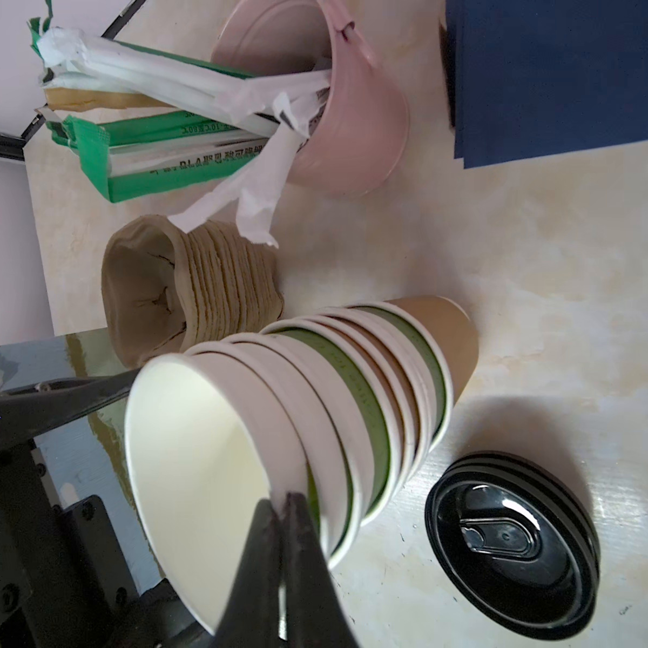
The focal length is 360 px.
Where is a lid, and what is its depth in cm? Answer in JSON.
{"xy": [513, 538], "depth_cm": 22.9}
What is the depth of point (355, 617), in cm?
34.4
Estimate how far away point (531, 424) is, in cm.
24.4
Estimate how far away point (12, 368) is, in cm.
27.7
